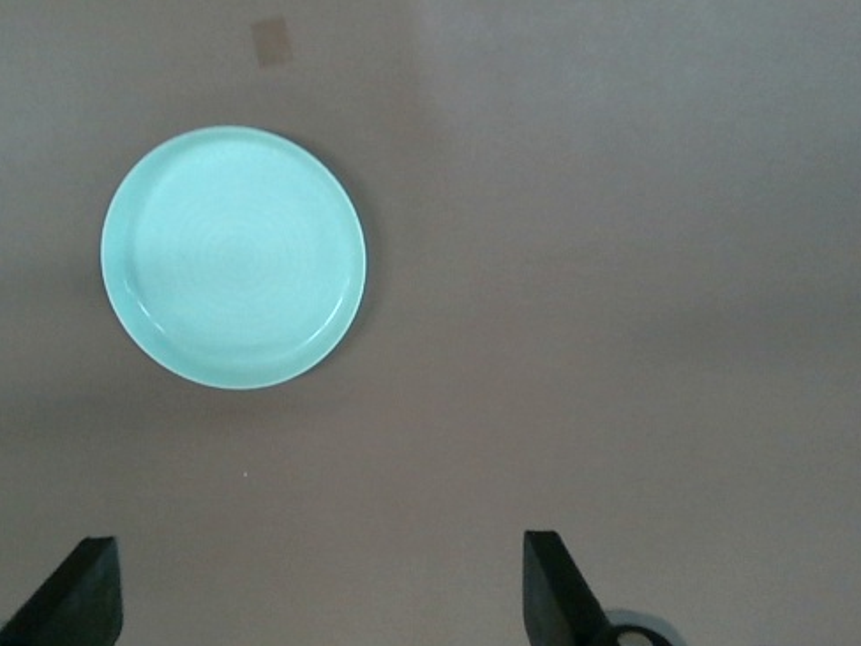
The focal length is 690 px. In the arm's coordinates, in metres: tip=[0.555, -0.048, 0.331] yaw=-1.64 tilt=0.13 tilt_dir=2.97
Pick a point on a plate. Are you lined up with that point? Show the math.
Plate: at (232, 237)
Where the gripper would land: (360, 274)
Error right in the picture ≈ -0.091 m
Error up in the picture ≈ 0.028 m
Picture right, in the arm's axes = (cos(yaw), sin(yaw)) = (cos(-1.64), sin(-1.64)) = (-0.069, -0.998)
Picture up, in the arm's axes = (-sin(yaw), cos(yaw)) = (0.998, -0.069)
Move = error right · picture right + error up · picture up = -0.091 · (-0.069, -0.998) + 0.028 · (0.998, -0.069) = (0.034, 0.089) m
Target = tip + move = (0.555, -0.048) + (0.034, 0.089) = (0.589, 0.041) m
Length of the move = √(0.034² + 0.089²) = 0.095 m
Lined up (within 0.02 m)? 0.095 ≥ 0.02, so no
